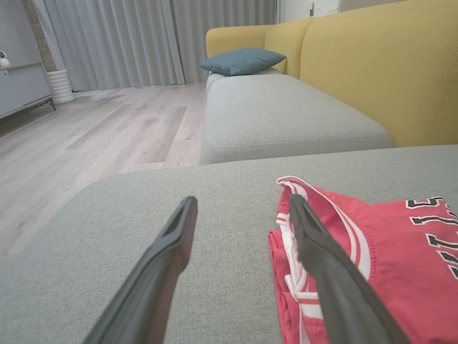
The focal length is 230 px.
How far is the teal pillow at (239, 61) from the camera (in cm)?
174.2
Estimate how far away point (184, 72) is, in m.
3.472
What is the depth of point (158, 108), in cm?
232.1
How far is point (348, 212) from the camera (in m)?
0.250
